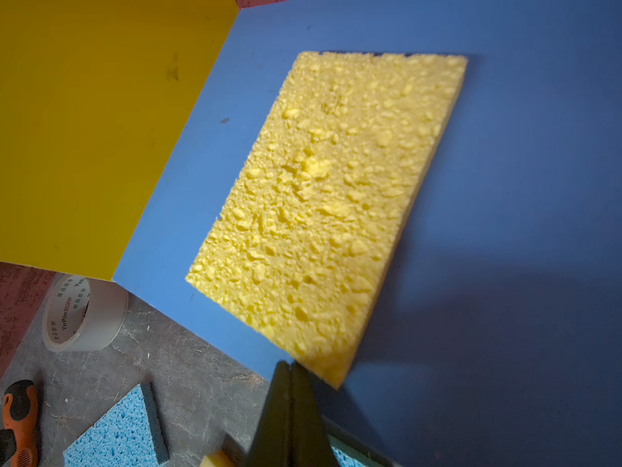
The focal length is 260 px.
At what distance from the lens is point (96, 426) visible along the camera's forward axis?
26.9 cm

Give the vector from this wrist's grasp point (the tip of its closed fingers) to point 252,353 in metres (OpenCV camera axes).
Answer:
(-0.015, -0.001, 0.016)

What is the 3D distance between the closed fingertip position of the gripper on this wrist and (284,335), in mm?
14

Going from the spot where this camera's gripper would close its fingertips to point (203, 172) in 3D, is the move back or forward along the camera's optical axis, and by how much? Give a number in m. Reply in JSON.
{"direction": "forward", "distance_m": 0.056}

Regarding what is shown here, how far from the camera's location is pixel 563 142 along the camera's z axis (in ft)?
0.323

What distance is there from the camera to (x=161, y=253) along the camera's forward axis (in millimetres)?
142

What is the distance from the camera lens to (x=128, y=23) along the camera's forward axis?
12.5cm

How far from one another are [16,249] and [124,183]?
0.181 feet

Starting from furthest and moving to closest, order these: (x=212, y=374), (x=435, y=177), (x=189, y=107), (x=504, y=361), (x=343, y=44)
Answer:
1. (x=212, y=374)
2. (x=189, y=107)
3. (x=343, y=44)
4. (x=435, y=177)
5. (x=504, y=361)

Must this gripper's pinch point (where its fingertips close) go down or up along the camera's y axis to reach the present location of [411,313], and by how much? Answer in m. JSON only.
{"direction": "up", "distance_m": 0.022}

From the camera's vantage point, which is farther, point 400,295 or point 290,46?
point 290,46

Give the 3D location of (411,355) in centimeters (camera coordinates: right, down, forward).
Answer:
(3.3, 3.8, 9.4)

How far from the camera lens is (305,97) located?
122 mm

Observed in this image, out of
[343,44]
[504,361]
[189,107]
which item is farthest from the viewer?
[189,107]

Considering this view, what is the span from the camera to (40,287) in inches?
16.64

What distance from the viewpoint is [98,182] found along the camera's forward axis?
0.426 feet

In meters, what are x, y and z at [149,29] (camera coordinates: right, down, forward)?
(-0.090, -0.106, 0.135)

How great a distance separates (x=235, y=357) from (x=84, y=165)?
0.117 metres

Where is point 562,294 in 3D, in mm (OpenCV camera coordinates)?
(74, 17, 87)

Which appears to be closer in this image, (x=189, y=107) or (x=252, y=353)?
(x=252, y=353)

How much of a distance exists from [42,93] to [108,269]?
8.9 cm

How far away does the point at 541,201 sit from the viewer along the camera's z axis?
0.095 m

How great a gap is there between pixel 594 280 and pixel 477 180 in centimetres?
4.1

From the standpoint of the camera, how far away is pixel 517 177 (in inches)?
3.92

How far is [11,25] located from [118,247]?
0.338 ft

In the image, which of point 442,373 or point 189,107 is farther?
point 189,107

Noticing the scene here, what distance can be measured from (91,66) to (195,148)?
0.198ft
